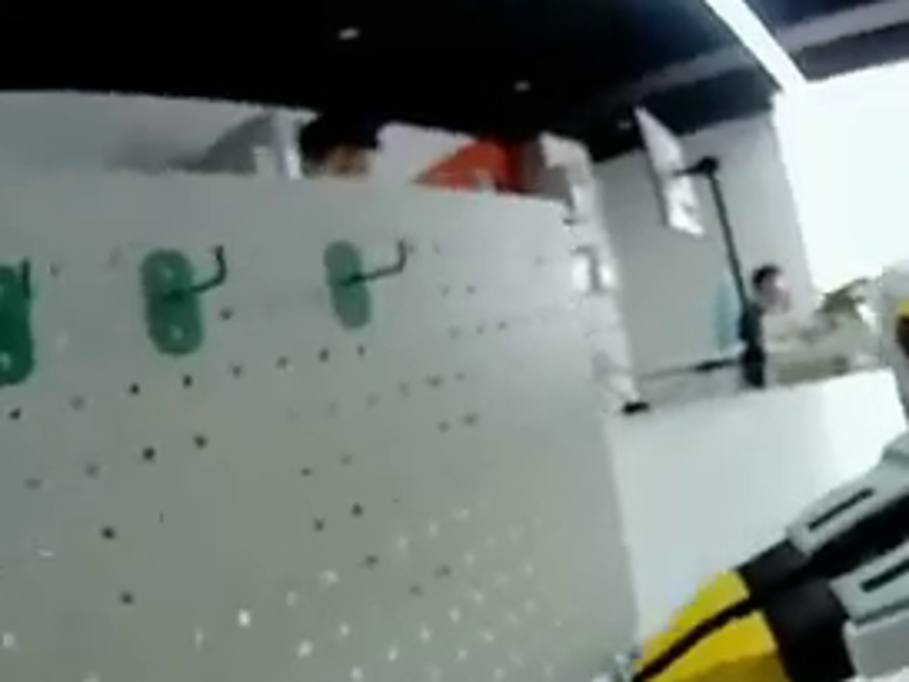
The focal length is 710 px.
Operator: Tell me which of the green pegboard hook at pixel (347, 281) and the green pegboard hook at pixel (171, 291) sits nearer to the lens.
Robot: green pegboard hook at pixel (171, 291)
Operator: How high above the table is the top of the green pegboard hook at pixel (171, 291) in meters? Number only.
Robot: 0.334
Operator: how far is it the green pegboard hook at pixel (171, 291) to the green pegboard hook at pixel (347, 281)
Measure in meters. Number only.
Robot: 0.103
